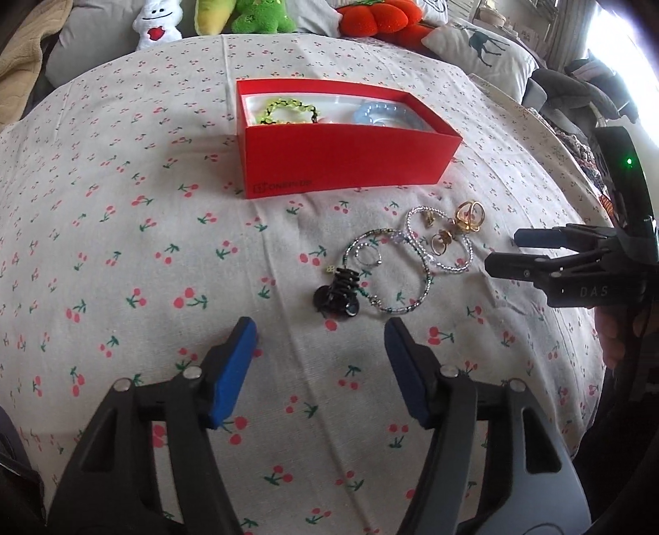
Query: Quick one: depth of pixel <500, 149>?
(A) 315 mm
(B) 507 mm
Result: A
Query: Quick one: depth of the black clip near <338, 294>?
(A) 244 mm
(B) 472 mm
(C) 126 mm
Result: C
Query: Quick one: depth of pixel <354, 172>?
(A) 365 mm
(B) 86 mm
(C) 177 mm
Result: C
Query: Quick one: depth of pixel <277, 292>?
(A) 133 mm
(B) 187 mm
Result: A
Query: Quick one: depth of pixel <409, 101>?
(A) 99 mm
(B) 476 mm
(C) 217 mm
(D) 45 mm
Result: C
